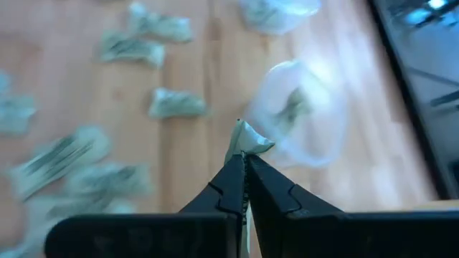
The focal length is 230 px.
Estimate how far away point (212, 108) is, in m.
0.225
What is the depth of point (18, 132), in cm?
15.0
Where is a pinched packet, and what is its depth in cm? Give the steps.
Position in the image: (82, 147)
Edges: (51, 147), (66, 174)
Apparent size = √((66 − 51)² + (174 − 147)²) = 31 px
Physical size ≈ 2.0 cm
Depth = focal length × physical size / apparent size = 230 × 2.0 / 31 = 14.8 cm
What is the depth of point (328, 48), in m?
0.351
